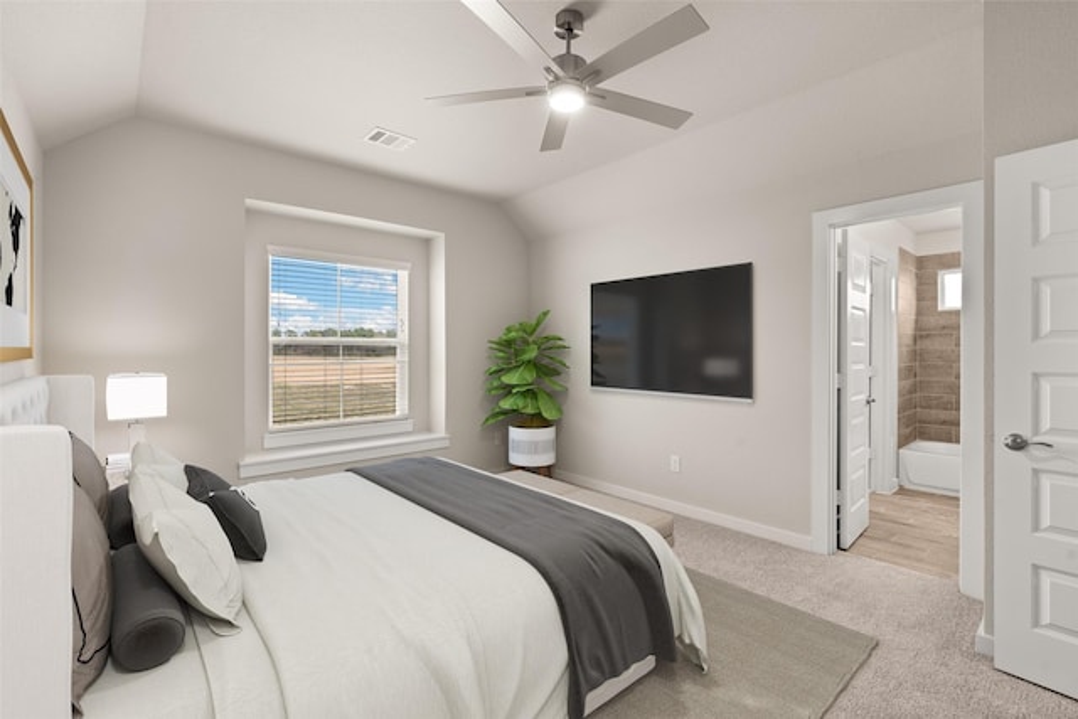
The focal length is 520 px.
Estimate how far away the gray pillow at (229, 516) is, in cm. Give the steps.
Edge pixels: (188, 464), (261, 561)
Actual size ≈ 40.6 cm
Size in the image = √((261 - 188)² + (561 - 464)²) = 121 px
Distance from the camera = focal length × actual size / size in the image = 520 × 40.6 / 121 = 174.5 cm
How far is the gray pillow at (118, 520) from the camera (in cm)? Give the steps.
Edge pixels: (114, 487), (121, 547)
Actual size ≈ 20.5 cm
Size in the image = √((121 - 114)² + (547 - 487)²) = 60 px
Distance from the camera = focal length × actual size / size in the image = 520 × 20.5 / 60 = 177.7 cm
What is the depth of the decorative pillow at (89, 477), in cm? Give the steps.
Edge pixels: (69, 432), (103, 522)
Actual size ≈ 33.7 cm
Size in the image = √((103 - 69)² + (522 - 432)²) = 96 px
Distance from the camera = focal length × actual size / size in the image = 520 × 33.7 / 96 = 182.5 cm
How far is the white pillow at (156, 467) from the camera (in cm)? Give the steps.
Edge pixels: (131, 454), (186, 476)
Actual size ≈ 23.1 cm
Size in the image = √((186 - 131)² + (476 - 454)²) = 59 px
Distance from the camera = focal length × actual size / size in the image = 520 × 23.1 / 59 = 203.6 cm
